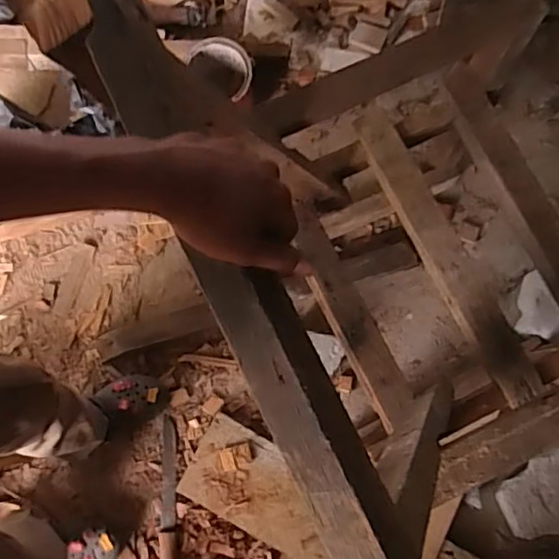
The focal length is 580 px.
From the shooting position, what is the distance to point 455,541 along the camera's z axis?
3.798ft

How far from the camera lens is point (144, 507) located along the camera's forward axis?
1.176 m

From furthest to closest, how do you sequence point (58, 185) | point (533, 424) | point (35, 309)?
point (35, 309), point (533, 424), point (58, 185)

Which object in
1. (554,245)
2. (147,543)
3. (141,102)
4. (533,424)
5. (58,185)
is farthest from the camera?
(147,543)

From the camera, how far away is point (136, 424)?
123.5 cm

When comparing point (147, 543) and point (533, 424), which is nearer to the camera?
point (533, 424)

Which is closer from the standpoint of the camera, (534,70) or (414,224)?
(414,224)

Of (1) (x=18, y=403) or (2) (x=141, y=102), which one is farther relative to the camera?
(1) (x=18, y=403)

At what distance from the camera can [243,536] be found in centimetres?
115.3

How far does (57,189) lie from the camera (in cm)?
36.4

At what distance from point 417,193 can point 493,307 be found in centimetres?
22.8

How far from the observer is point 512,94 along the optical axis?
1416mm

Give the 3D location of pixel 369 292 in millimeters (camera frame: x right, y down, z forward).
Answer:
(196, 36, 1291)

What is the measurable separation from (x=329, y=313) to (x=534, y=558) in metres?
0.751

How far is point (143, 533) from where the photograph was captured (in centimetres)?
115.8

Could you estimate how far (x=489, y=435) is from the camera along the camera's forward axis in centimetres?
71.0

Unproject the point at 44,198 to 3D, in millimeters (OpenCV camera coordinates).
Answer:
(-151, -49, 367)

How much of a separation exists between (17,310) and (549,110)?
1.319 m

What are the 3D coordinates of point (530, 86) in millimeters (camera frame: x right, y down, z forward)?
(580, -440, 1420)

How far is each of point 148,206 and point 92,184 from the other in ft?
0.122

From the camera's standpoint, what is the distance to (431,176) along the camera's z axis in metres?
1.353

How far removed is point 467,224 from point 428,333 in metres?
0.274

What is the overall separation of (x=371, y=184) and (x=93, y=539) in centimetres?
99.0
